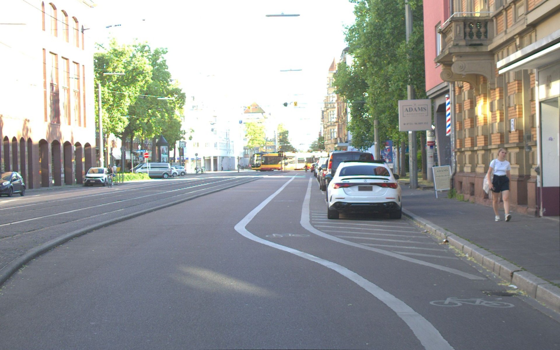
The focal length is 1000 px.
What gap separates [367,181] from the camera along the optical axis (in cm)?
2480

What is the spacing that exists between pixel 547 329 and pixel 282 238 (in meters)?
11.1

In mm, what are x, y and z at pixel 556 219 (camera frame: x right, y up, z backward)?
(6105, -1042, -21958)

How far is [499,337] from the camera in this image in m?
9.02

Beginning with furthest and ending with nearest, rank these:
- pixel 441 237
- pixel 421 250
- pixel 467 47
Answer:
pixel 467 47 > pixel 441 237 > pixel 421 250

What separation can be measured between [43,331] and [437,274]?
6.81 m

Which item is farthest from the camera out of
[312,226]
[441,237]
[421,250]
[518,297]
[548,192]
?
[312,226]

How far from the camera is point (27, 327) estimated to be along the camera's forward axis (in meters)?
9.28

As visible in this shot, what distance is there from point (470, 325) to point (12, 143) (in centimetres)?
5875

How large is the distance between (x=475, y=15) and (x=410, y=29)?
76.5 feet

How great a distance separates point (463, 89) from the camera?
1381 inches

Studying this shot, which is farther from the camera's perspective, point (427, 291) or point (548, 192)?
point (548, 192)

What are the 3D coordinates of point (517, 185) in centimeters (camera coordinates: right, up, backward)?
(610, -37, -2544)

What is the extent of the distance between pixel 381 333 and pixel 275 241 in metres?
10.4

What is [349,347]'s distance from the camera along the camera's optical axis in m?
8.43

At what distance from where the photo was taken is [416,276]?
14.0 metres

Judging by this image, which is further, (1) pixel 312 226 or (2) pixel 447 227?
(1) pixel 312 226

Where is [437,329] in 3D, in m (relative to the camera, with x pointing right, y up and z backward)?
(1.50, -1.48, -9.39)

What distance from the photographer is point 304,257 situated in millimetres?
16276

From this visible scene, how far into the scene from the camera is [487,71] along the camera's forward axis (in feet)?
90.2

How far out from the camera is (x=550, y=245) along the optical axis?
54.1 feet

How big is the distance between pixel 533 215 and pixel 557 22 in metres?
4.86

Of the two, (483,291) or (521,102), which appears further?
(521,102)
